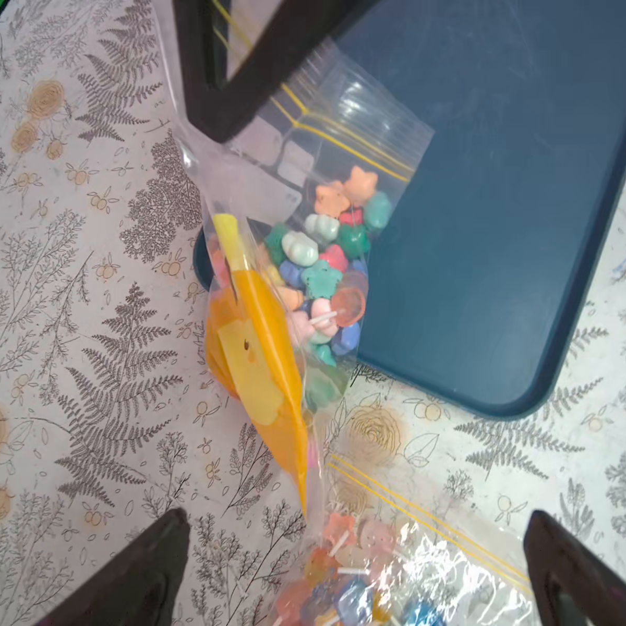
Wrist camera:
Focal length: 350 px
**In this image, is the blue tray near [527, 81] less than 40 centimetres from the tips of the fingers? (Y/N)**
Y

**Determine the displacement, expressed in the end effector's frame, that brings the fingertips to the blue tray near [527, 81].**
12.3 centimetres to the right, 12.1 centimetres up, 24.4 centimetres forward

